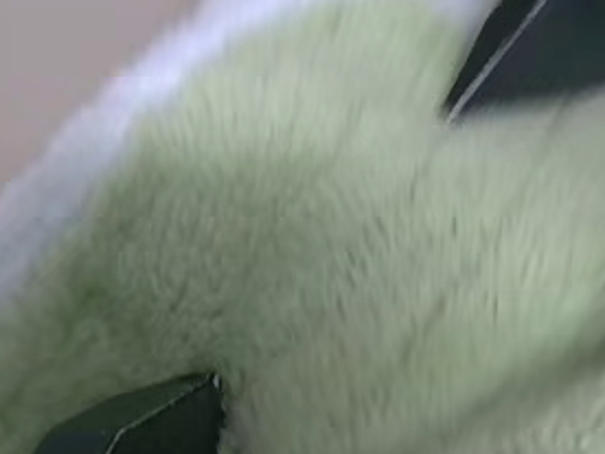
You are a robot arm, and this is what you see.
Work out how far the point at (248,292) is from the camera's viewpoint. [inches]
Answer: The point at (248,292) sits about 4.1 inches away.
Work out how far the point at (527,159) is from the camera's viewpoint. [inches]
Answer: The point at (527,159) sits about 4.7 inches away.
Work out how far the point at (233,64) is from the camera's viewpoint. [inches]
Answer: The point at (233,64) sits about 5.0 inches away.
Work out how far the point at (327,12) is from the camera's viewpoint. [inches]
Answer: The point at (327,12) sits about 5.5 inches away.
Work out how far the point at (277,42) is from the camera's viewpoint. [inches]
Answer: The point at (277,42) sits about 5.2 inches away.
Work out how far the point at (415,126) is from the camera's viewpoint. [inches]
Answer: The point at (415,126) sits about 4.7 inches away.
